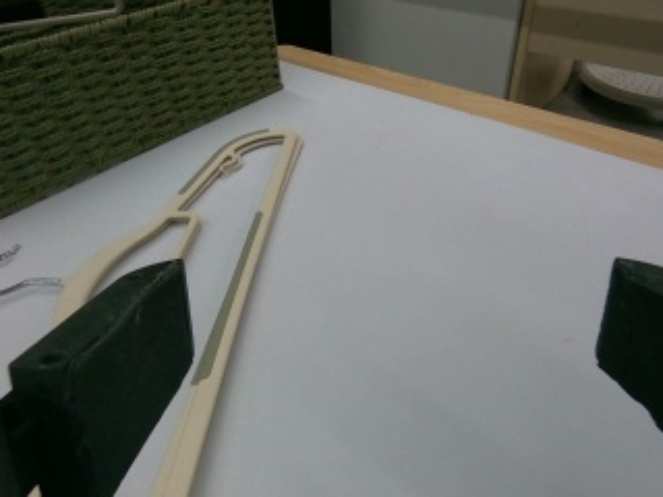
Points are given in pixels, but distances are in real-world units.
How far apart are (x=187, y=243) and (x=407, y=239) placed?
6.40 inches

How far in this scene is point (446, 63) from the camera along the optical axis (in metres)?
1.536

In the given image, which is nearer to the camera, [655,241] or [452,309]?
[452,309]

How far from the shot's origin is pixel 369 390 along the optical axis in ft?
0.789

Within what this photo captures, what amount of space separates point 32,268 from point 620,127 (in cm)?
180.8

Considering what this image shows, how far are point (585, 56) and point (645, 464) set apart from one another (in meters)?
1.393

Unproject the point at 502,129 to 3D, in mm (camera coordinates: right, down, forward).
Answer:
(169, -118, 435)

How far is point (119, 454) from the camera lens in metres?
0.069

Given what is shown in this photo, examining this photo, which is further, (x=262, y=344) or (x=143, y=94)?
(x=143, y=94)

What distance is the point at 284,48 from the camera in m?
0.675

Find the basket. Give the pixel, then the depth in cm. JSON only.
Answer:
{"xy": [102, 94], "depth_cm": 40.6}

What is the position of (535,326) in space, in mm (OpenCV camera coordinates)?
(121, 46, 261)

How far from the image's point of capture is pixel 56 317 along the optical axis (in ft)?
0.967

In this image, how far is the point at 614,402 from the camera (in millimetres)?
221

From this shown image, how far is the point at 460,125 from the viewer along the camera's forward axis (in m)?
0.450

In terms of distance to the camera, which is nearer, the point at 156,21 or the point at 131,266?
the point at 131,266

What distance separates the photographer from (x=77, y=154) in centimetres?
41.1

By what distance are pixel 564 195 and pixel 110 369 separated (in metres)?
0.362
